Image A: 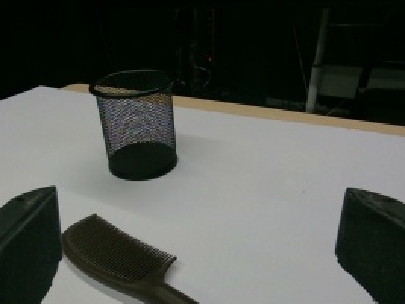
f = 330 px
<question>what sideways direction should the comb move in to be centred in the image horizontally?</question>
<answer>right</answer>
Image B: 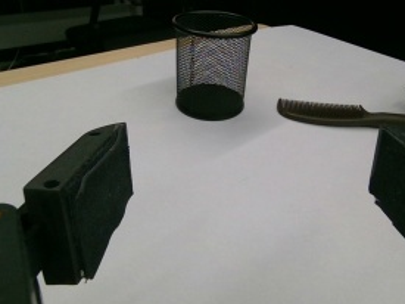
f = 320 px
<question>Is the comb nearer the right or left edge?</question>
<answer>right</answer>
